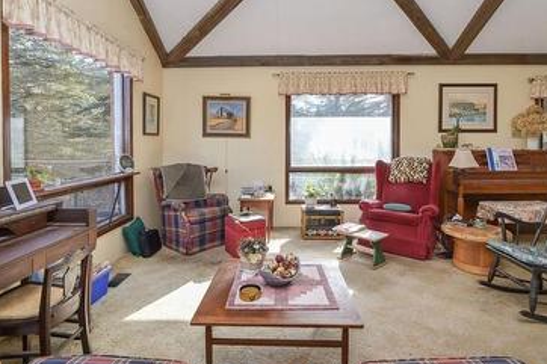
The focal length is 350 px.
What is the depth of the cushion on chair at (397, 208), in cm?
403.1
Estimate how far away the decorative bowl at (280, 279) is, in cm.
211.3
